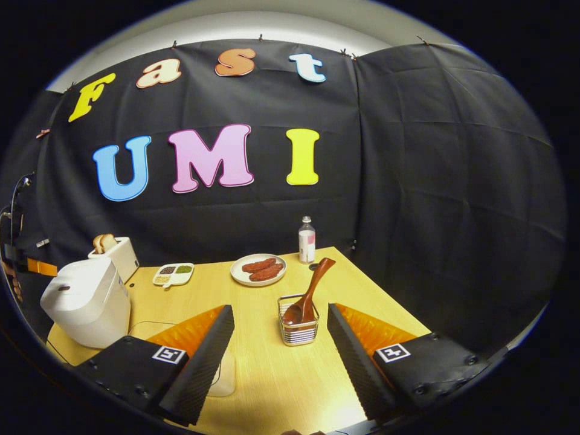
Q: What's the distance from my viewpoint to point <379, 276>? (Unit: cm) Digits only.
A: 96.1
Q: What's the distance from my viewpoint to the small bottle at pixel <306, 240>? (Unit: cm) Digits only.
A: 70.2
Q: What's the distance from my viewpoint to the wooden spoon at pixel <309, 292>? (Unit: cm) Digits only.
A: 37.7
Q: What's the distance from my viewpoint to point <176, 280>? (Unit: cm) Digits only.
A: 56.4
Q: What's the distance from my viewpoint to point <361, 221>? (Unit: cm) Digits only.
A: 106.1
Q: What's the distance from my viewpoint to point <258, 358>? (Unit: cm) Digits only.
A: 29.8
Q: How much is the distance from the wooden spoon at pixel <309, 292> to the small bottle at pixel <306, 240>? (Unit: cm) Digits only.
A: 33.5
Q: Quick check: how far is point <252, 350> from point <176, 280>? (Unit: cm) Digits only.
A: 41.1
